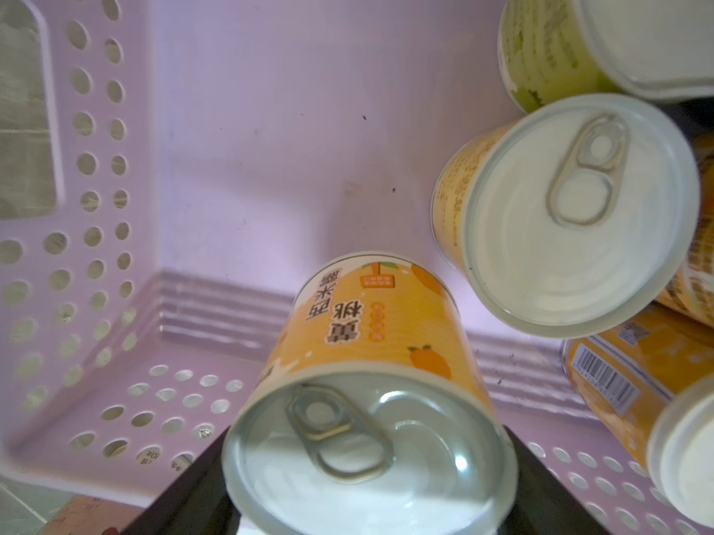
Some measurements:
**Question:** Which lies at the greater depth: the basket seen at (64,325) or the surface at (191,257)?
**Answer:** surface at (191,257)

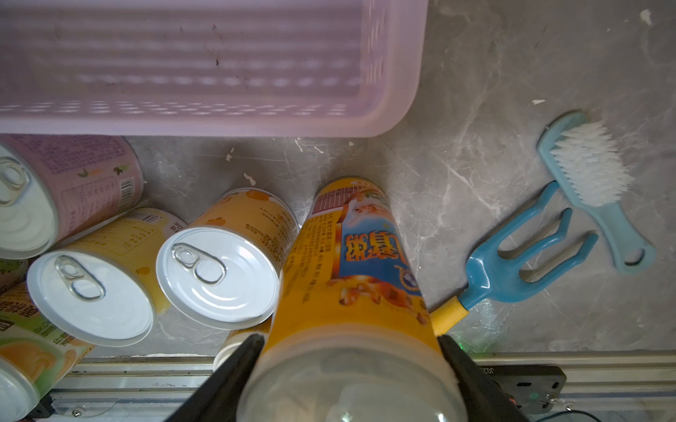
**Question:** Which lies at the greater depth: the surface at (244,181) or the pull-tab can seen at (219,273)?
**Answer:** surface at (244,181)

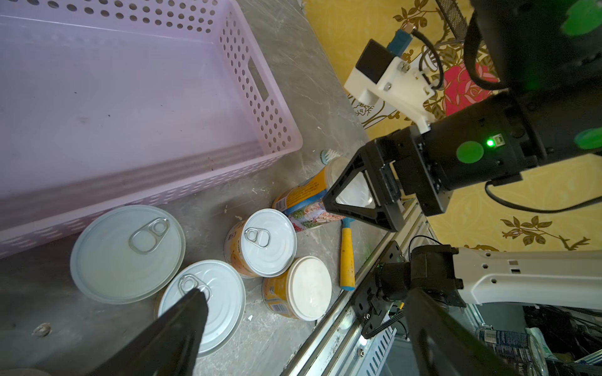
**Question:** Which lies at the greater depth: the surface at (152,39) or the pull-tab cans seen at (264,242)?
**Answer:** surface at (152,39)

